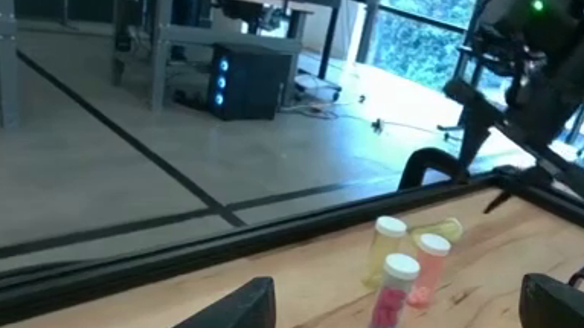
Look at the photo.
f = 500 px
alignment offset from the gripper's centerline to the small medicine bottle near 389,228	right: 0.021 m and down: 0.102 m
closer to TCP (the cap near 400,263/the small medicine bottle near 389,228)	the cap
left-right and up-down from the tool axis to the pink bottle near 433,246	right: 0.057 m and down: 0.112 m
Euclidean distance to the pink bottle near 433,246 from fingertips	0.307 m
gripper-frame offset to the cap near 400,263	right: 0.025 m, down: 0.107 m and forward: 0.238 m
